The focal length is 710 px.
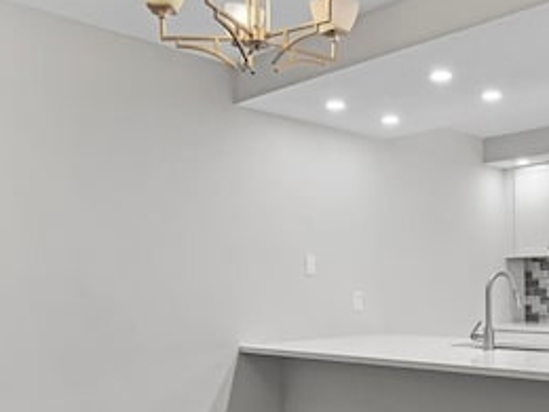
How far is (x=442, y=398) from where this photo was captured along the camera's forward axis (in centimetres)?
311

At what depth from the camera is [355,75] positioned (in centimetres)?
336

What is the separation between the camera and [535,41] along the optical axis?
9.19 feet

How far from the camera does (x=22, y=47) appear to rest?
11.1 feet

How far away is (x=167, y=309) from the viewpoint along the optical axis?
3645 millimetres

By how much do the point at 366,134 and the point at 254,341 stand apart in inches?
58.5

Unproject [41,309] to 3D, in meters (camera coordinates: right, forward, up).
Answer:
(-0.97, 3.29, -0.46)

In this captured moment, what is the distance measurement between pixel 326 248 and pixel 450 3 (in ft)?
6.01

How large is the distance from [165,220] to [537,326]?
290 cm

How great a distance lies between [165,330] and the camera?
3623mm

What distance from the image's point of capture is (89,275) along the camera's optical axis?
3.44 meters

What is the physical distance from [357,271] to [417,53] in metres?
1.72

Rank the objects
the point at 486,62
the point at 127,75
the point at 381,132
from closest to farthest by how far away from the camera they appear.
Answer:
the point at 486,62
the point at 127,75
the point at 381,132

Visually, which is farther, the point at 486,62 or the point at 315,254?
the point at 315,254

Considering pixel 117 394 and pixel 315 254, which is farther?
pixel 315 254

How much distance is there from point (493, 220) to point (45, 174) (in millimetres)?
3277

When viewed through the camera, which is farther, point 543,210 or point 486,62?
point 543,210

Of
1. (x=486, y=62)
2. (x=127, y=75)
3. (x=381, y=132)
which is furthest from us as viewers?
(x=381, y=132)

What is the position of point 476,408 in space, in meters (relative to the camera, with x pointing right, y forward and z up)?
(0.87, 2.95, -0.88)

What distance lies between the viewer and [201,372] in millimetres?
3717

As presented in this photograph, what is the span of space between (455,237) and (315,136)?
1382mm

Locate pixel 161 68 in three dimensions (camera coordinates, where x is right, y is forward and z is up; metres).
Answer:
(-0.52, 3.77, 0.65)

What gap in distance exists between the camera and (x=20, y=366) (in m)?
3.21
